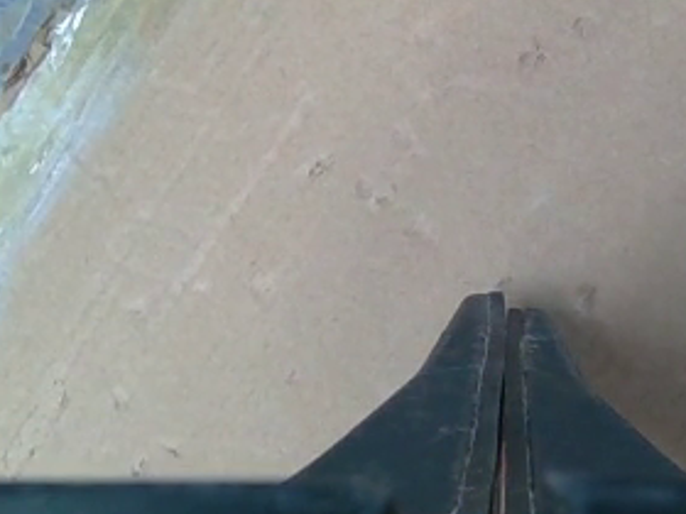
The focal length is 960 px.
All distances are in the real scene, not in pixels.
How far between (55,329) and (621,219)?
0.375ft

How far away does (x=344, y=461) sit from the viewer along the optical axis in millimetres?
89

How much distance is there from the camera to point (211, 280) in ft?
0.598

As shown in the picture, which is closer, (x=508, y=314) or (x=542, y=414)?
(x=542, y=414)

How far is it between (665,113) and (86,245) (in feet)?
0.374

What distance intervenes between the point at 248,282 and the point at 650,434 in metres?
0.076

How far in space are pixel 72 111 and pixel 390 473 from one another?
137 millimetres

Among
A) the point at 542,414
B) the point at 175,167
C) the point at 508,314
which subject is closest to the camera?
the point at 542,414

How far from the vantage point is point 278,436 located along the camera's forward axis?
0.173 meters

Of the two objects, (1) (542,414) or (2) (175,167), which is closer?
(1) (542,414)

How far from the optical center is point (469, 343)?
0.127m

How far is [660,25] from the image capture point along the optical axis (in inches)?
5.68

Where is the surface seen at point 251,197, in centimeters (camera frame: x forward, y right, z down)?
(17.9, -1.6, -1.1)

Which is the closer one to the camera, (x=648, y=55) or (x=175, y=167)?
(x=648, y=55)

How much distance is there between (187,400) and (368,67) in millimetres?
69

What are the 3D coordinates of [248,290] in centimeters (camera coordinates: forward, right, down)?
(17.8, -1.6, 0.6)

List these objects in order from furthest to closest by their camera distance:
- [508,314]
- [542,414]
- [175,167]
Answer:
[175,167] > [508,314] > [542,414]

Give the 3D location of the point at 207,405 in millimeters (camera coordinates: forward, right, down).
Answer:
(181, -24, 27)

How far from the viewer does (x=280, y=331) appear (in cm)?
17.4

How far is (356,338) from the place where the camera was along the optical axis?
0.166m

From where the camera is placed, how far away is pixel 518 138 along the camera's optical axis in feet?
0.507

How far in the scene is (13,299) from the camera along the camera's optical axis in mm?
206

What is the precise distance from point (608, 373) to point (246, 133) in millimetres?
80
